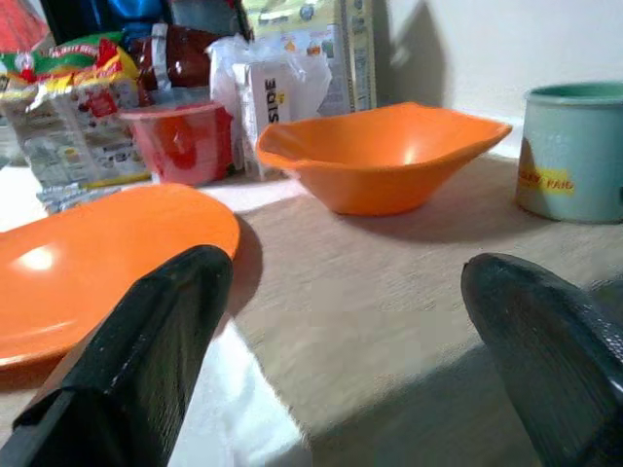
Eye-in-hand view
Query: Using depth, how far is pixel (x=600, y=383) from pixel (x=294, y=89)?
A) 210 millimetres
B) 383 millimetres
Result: B) 383 millimetres
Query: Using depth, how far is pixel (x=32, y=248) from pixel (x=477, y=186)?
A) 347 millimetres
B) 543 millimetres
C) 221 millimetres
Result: A) 347 millimetres
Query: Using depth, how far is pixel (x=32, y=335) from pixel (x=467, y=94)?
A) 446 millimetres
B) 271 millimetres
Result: A) 446 millimetres
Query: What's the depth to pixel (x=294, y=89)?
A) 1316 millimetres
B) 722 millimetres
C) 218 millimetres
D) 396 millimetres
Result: D) 396 millimetres
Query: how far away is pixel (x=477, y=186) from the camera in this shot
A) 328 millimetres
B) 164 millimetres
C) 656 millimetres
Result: A) 328 millimetres
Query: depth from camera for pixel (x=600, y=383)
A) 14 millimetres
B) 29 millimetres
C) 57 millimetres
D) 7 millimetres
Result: C) 57 millimetres
